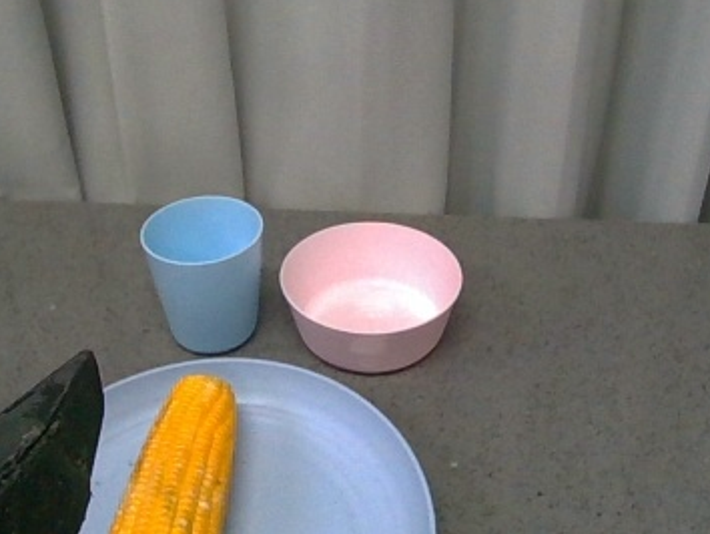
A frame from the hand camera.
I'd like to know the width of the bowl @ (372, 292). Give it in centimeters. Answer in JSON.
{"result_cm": 11.5}
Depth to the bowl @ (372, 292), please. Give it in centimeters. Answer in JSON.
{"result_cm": 57.8}
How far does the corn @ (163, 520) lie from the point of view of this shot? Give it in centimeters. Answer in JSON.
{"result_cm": 35.8}
